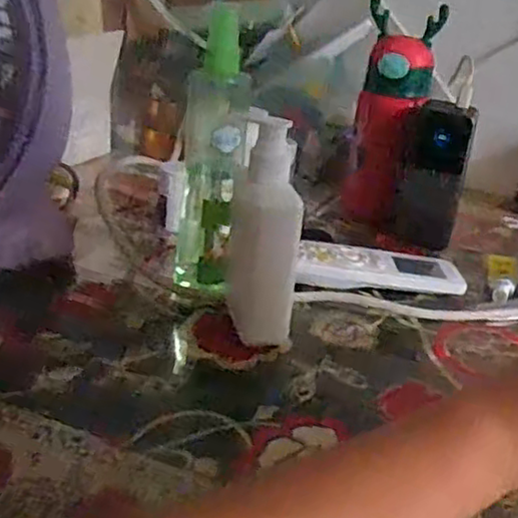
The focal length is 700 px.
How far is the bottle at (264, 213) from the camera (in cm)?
45.8
